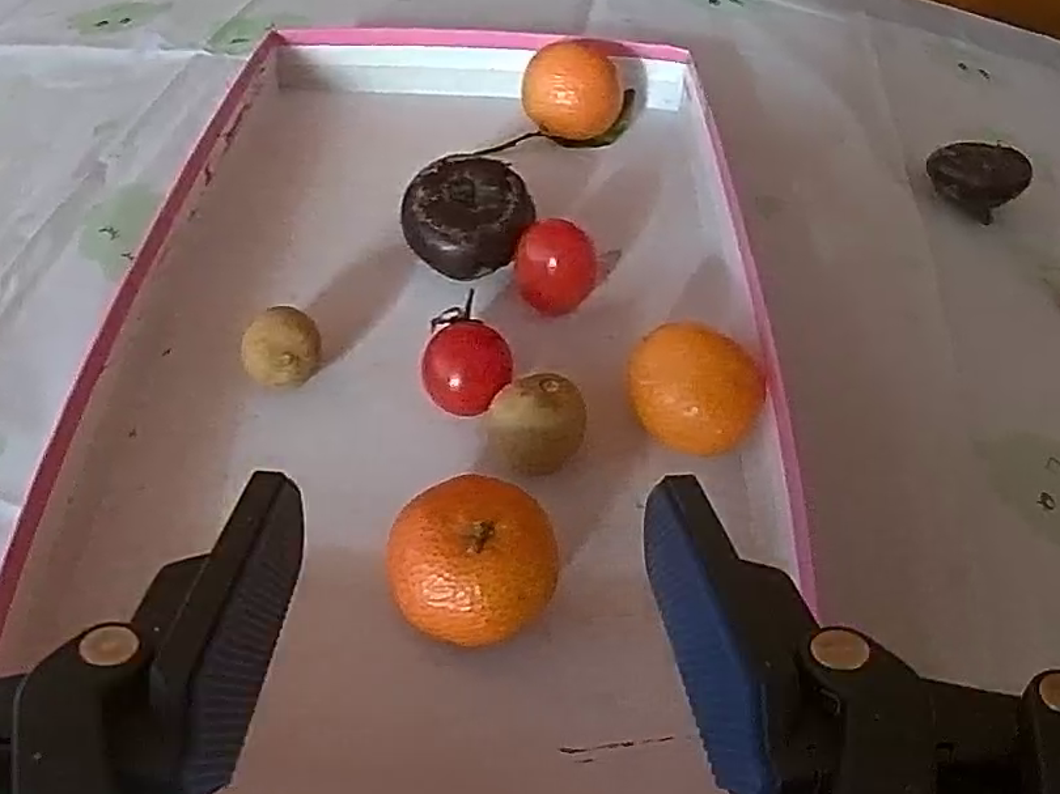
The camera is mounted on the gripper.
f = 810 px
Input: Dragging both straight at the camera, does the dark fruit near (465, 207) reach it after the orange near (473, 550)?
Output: yes
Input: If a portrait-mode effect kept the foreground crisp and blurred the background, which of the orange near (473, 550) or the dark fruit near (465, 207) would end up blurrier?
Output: the dark fruit
